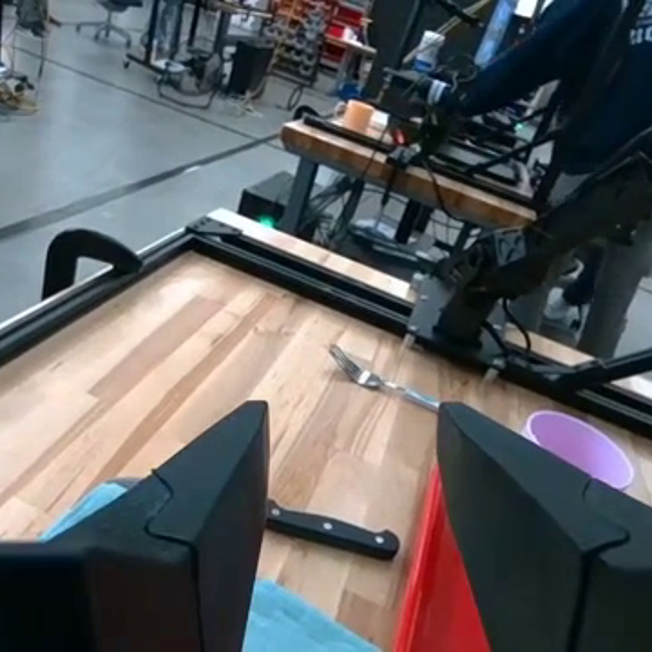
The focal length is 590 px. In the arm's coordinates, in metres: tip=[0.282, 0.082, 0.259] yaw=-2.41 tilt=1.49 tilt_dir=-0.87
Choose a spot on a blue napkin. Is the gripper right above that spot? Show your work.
Blue napkin: pixel (290, 625)
Going straight down, the gripper lands: below the image
Offset right in the image ≈ 0.047 m
Offset up in the image ≈ 0.155 m
Image right, in the arm's axes = (cos(yaw), sin(yaw)) = (cos(-2.41), sin(-2.41)) = (-0.744, -0.668)
Image up, in the arm's axes = (-sin(yaw), cos(yaw)) = (0.668, -0.744)
Move = offset right × image right + offset up × image up = 0.047 × (-0.744, -0.668) + 0.155 × (0.668, -0.744) = (0.069, -0.147) m
Target = tip + move = (0.282, 0.082) + (0.069, -0.147) = (0.351, -0.065) m
Length of the move = √(0.069² + (-0.147)²) = 0.162 m
Lined up (within 0.02 m)? 0.162 ≥ 0.02, so no
